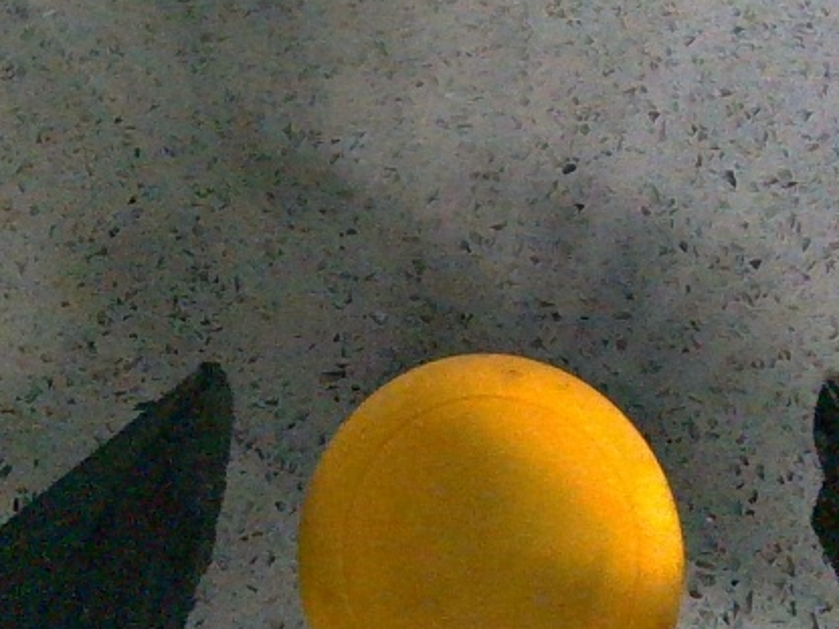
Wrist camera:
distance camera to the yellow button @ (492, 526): 7.7 centimetres
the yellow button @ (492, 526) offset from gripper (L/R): 0.4 centimetres left
